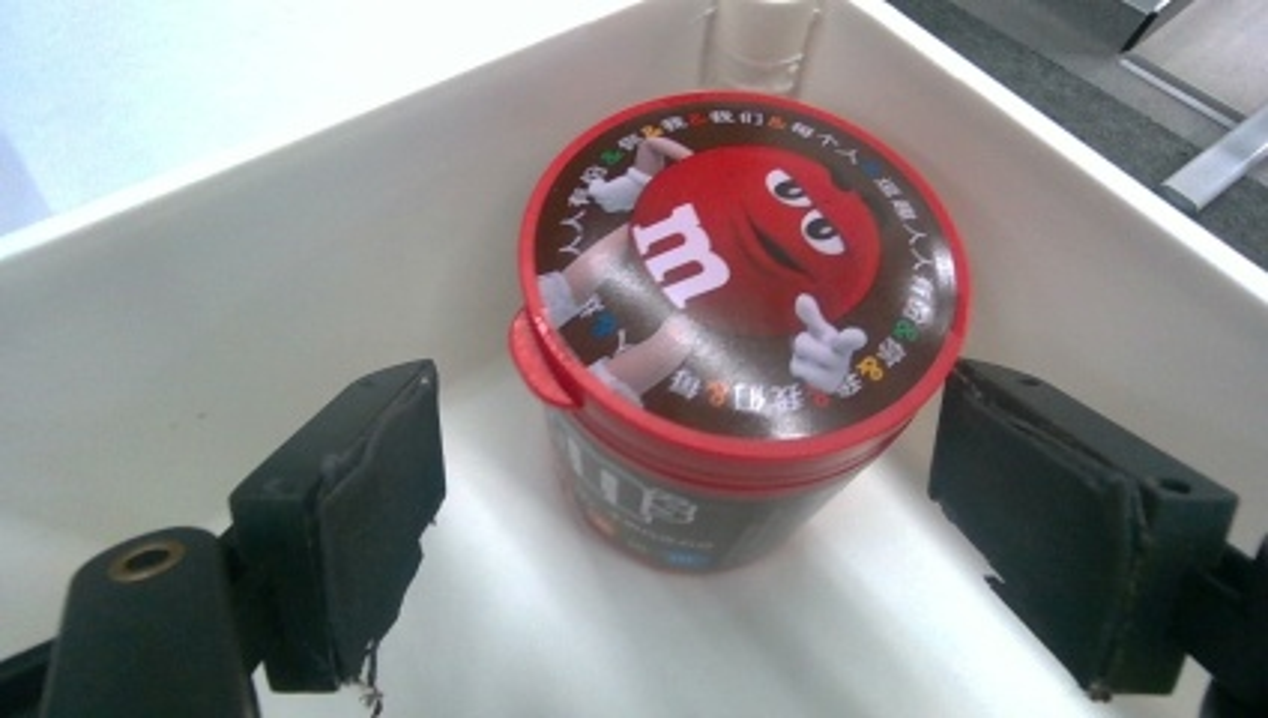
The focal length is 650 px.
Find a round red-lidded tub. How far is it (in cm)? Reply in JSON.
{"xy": [737, 327], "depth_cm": 8.4}
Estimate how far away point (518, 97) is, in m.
0.111
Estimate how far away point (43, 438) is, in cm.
10.3
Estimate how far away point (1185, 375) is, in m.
0.096
